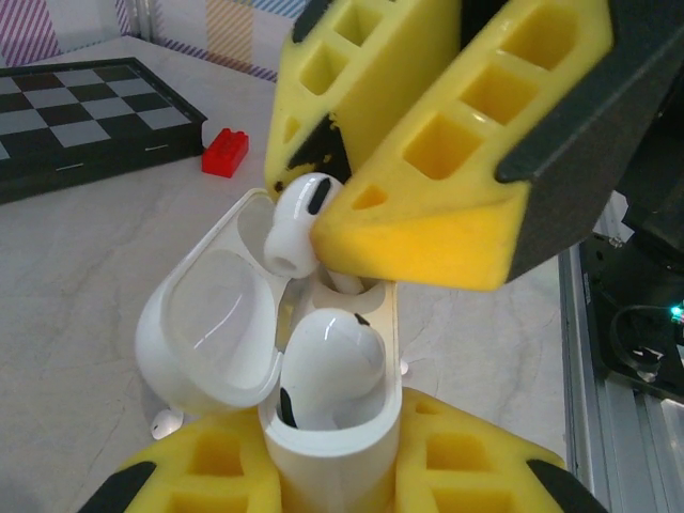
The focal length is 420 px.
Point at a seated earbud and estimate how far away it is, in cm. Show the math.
Location: (333, 358)
Edges: (281, 369), (384, 369)
Size in pixels = 384 - 281 = 103 px
Real size ~ 1.5 cm
Distance = focal length * real size / size in pixels = 420 * 1.5 / 103 = 6.1 cm
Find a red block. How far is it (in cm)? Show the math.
Location: (227, 152)
Edges: (212, 144), (239, 162)
Size in pixels = sqrt((239 - 212)**2 + (162 - 144)**2) = 32 px
Real size ~ 3.4 cm
Distance = focal length * real size / size in pixels = 420 * 3.4 / 32 = 44.6 cm
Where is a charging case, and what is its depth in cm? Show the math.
Location: (207, 355)
Edges: (178, 265), (398, 432)
Size in pixels = sqrt((398 - 178)**2 + (432 - 265)**2) = 276 px
Real size ~ 3.9 cm
Distance = focal length * real size / size in pixels = 420 * 3.9 / 276 = 5.9 cm
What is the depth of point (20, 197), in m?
0.36
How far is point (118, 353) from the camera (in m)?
0.28
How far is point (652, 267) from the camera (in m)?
0.34
